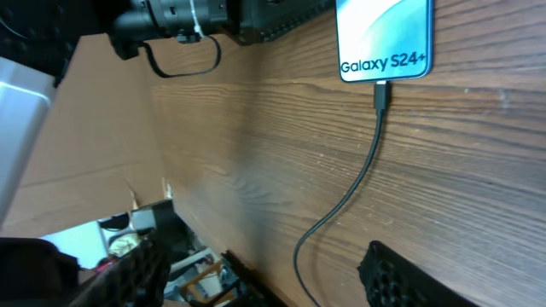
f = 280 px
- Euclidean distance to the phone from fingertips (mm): 189
